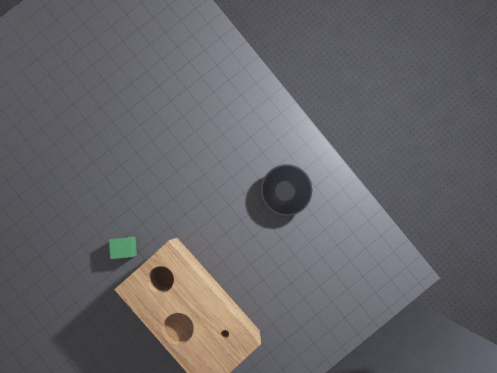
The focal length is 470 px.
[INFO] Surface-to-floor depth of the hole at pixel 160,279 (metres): 0.060 m
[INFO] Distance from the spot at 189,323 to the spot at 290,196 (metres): 0.250 m
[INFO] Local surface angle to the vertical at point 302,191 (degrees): 41°
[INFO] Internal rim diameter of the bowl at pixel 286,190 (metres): 0.075 m
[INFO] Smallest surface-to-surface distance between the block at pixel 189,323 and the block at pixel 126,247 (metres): 0.022 m
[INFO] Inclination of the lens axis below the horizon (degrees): 87°
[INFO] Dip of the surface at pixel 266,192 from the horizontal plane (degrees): 50°
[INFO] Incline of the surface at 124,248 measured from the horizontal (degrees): 0°
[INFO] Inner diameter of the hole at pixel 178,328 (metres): 0.045 m
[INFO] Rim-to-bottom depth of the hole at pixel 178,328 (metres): 0.019 m
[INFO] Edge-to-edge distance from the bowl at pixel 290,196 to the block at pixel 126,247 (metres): 0.212 m
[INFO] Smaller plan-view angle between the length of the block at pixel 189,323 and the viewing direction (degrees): 43°
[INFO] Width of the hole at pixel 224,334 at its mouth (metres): 0.012 m
